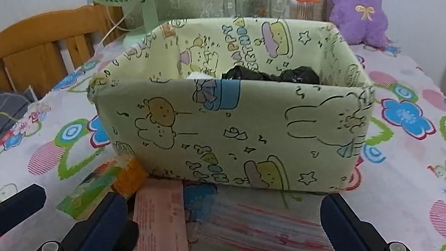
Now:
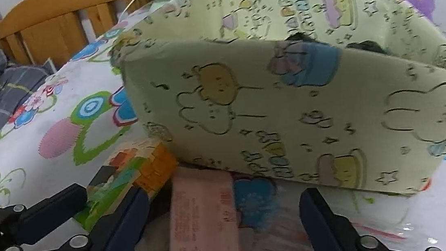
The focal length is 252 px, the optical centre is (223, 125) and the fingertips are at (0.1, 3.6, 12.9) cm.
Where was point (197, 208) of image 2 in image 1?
[153, 206]
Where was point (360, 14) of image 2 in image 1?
[295, 43]
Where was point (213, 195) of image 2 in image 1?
[166, 197]
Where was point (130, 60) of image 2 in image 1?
[101, 96]
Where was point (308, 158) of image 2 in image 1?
[236, 164]
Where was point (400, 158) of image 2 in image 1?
[312, 161]
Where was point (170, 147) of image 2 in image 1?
[138, 160]
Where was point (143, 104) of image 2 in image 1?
[112, 127]
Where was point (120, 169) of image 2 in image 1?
[95, 177]
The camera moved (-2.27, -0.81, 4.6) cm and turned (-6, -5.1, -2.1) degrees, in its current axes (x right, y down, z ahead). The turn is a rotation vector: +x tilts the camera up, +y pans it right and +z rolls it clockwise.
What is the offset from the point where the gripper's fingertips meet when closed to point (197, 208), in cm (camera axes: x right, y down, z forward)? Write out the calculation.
Match in image 1: (153, 206)
Lens distortion: too large to triangulate
Depth ≈ 14.0 cm
Right of the camera ≈ -1.5 cm
Down from the camera ≈ 4.8 cm
Offset = (right, down, depth) − fingertips = (-1.5, 4.8, 14.0) − (0.1, 3.6, 12.9) = (-1.6, 1.2, 1.1) cm
Between the fingers? maybe
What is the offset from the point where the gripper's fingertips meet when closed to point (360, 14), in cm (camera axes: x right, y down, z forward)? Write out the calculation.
Match in image 1: (295, 43)
Lens distortion: too large to triangulate
Depth ≈ 19.0 cm
Right of the camera ≈ 12.7 cm
Down from the camera ≈ -10.3 cm
Offset = (right, down, depth) − fingertips = (12.7, -10.3, 19.0) − (0.1, 3.6, 12.9) = (12.6, -13.9, 6.1) cm
Between the fingers? no
